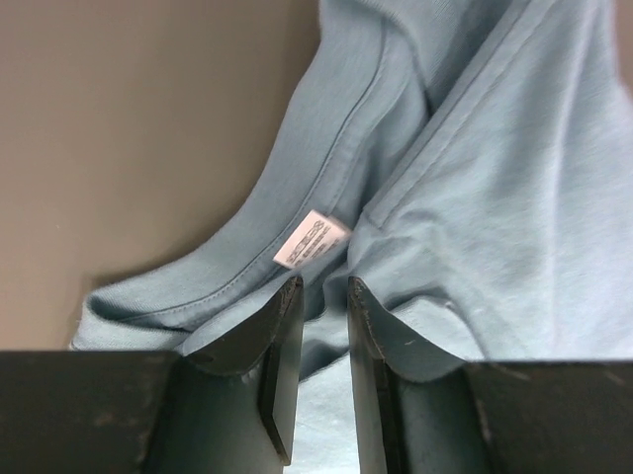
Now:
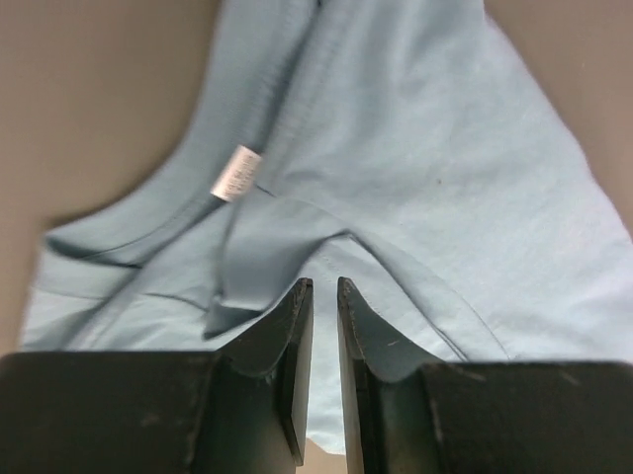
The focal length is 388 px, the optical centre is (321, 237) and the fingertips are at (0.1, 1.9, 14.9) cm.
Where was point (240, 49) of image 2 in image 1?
[321, 108]
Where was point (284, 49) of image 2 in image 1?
[374, 110]
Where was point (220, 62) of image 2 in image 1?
[296, 121]
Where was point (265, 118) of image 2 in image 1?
[342, 181]
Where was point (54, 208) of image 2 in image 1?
[100, 268]
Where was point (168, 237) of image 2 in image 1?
[222, 304]
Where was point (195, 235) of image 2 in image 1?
[252, 302]
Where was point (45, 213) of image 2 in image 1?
[89, 272]
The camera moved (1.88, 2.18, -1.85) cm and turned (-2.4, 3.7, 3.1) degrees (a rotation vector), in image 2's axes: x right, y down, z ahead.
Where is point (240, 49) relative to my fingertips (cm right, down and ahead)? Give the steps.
Match in image 1: (321, 108)
Lens distortion: small
With the camera's turn undone = (321, 108) rotated by (2.4, -3.7, -3.1) degrees = (288, 90)
Parallax in x = 288 − 240 = 48 px
Pixels from centre = 288 − 321 = -33 px
Depth = (focal length × move right − pixels from centre × move ahead) / parallax = (388 × 1.88 − (-33) × (-1.85)) / 48 = (729.44 − 61.05) / 48 = 668.39 / 48 = 13.9 cm
Right of the camera = (x − centre x) × depth / focal length = (240 − 321) × 13.9 / 388 = -2.9 cm
Down from the camera = (y − centre y) × depth / focal length = (49 − 237) × 13.9 / 388 = -6.7 cm
Offset = (right, down, depth) − fingertips = (-2.9, -6.7, 13.9) − (0.1, 1.9, 14.9) = (-3.0, -8.6, -1.0) cm
Between the fingers? no
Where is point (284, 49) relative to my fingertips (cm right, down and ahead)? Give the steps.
Match in image 1: (374, 110)
Lens distortion: small
With the camera's turn undone = (374, 110) rotated by (2.4, -3.7, -3.1) degrees = (342, 91)
Parallax in x = 342 − 284 = 58 px
Pixels from centre = 342 − 321 = 21 px
Depth = (focal length × move right − pixels from centre × move ahead) / parallax = (388 × 1.88 − 21 × (-1.85)) / 58 = (729.44 − (-38.85)) / 58 = 768.29 / 58 = 13.2 cm
Right of the camera = (x − centre x) × depth / focal length = (284 − 321) × 13.2 / 388 = -1.3 cm
Down from the camera = (y − centre y) × depth / focal length = (49 − 237) × 13.2 / 388 = -6.4 cm
Offset = (right, down, depth) − fingertips = (-1.3, -6.4, 13.2) − (0.1, 1.9, 14.9) = (-1.4, -8.3, -1.7) cm
Between the fingers? no
